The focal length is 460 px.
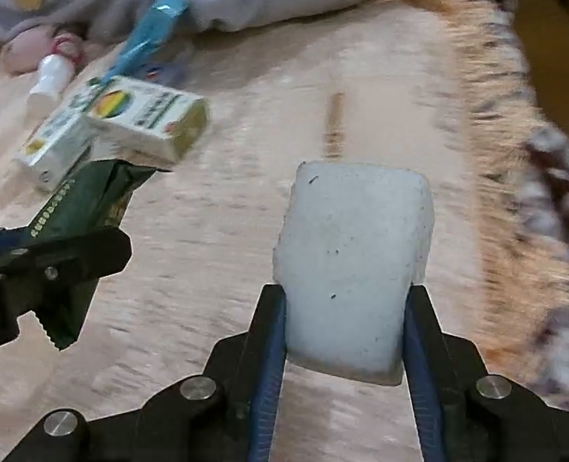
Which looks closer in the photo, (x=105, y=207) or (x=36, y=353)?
(x=105, y=207)

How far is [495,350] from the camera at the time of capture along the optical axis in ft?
0.571

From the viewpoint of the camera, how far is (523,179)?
0.227 m

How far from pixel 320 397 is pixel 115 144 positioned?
0.279 meters

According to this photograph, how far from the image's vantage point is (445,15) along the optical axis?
31.8 cm

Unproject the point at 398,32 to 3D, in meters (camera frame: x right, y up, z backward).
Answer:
(0.086, 0.153, -0.326)

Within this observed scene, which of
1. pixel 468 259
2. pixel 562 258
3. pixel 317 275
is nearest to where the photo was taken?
pixel 317 275

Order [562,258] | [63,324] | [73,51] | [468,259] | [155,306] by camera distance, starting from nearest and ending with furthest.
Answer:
[63,324], [562,258], [468,259], [155,306], [73,51]

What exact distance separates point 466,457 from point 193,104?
0.328 m

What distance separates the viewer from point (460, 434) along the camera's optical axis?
0.071 metres

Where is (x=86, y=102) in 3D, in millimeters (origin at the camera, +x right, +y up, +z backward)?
(-191, 117, -398)

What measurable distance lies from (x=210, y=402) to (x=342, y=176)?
7.2cm

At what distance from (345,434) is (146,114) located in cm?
27.6

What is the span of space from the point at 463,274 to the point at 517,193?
60mm

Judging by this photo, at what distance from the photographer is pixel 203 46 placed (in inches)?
17.61

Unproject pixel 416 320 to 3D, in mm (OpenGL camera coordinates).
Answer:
(29, -21, -101)

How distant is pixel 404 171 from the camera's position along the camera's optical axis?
12.1 centimetres

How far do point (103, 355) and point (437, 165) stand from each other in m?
0.222

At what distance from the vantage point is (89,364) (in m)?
0.246

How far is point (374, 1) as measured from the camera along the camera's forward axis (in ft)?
1.236

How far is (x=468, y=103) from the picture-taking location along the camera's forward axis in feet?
0.864

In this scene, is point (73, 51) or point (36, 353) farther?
point (73, 51)

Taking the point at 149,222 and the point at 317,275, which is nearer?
the point at 317,275
